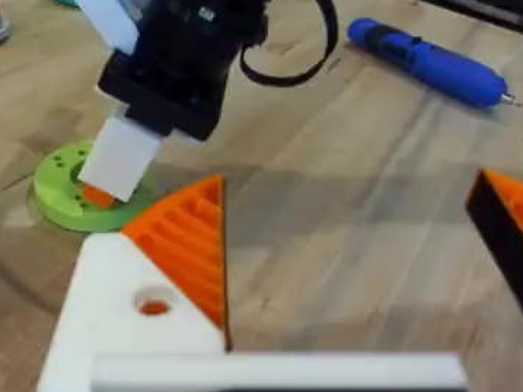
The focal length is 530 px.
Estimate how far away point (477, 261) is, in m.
0.41
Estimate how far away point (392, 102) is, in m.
0.59
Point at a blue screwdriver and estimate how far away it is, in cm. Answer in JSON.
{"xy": [436, 66], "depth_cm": 61.0}
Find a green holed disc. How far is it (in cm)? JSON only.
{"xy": [64, 207], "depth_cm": 37.2}
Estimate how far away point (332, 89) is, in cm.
59.9
